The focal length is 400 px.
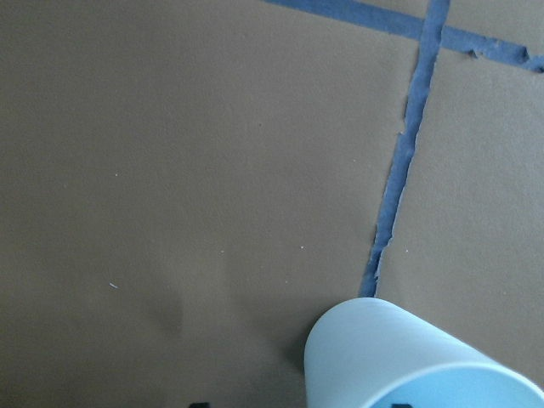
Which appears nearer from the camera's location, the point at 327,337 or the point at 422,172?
the point at 327,337

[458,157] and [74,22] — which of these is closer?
[74,22]

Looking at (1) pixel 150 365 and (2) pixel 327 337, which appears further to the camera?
(1) pixel 150 365

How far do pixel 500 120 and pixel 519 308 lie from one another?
0.096 meters

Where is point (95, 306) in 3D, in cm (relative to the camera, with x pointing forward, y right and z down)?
(18.3, -8.2, 4.6)

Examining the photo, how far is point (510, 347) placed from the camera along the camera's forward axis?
20.4cm

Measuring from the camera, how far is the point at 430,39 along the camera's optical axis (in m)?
0.182

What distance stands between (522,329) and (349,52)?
165 millimetres

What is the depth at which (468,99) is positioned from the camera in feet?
0.613

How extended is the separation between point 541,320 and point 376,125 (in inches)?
5.26

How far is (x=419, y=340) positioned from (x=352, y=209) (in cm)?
6.8

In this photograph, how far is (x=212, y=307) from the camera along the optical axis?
18.8cm

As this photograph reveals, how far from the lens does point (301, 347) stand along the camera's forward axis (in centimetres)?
19.3

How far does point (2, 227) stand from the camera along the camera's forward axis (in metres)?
0.176

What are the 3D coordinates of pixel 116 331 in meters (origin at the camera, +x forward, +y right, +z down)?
(0.185, -0.073, 0.059)

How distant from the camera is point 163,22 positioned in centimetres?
17.1

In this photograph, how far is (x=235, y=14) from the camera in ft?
0.569

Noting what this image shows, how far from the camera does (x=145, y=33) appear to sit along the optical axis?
17.1 centimetres

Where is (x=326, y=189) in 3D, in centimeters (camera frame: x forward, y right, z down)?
(18.6, 2.6, -0.8)

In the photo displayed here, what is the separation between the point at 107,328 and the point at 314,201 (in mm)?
114

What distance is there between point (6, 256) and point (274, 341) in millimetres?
129
